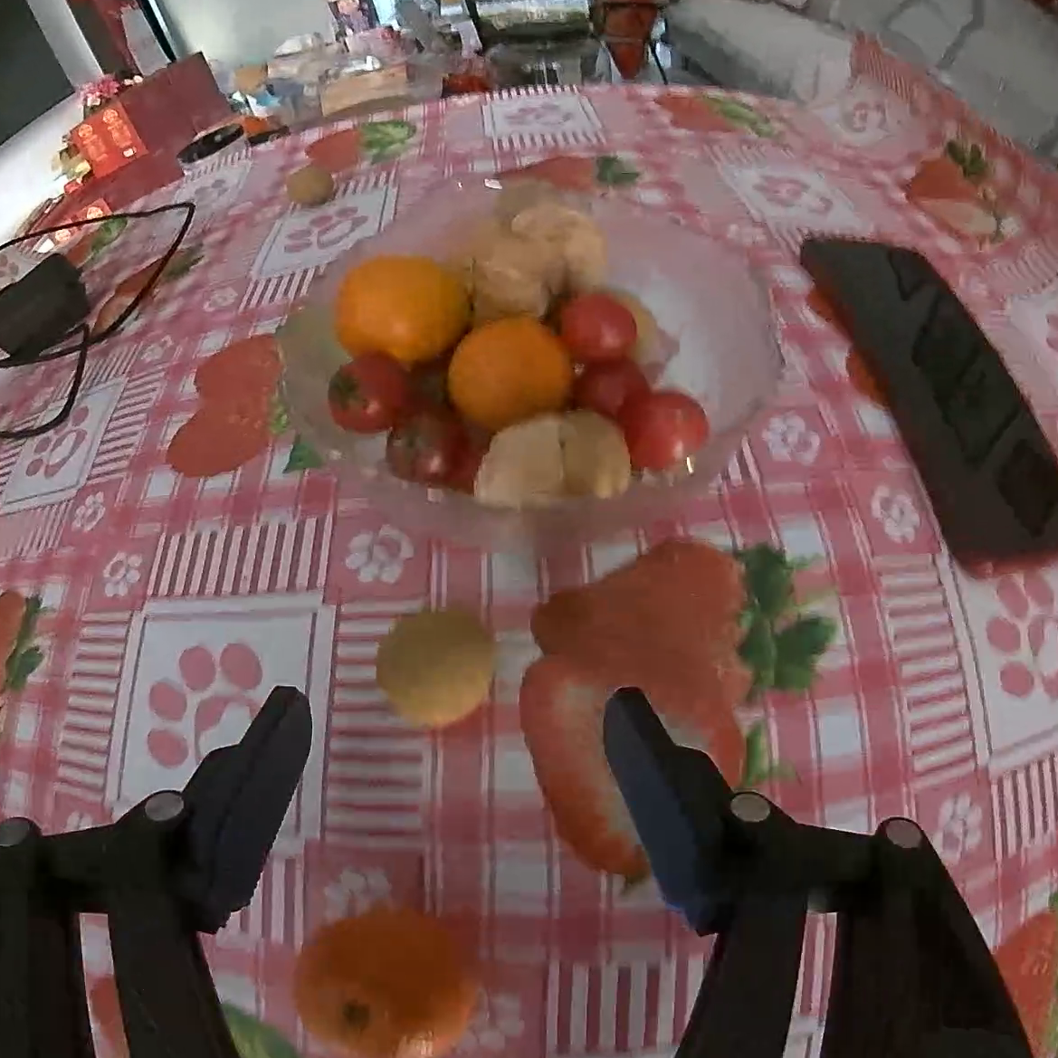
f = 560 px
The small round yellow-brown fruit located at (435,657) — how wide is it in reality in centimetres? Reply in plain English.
That'd be about 2.5 centimetres.

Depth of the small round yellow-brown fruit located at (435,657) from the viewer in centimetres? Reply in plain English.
Looks like 11.6 centimetres.

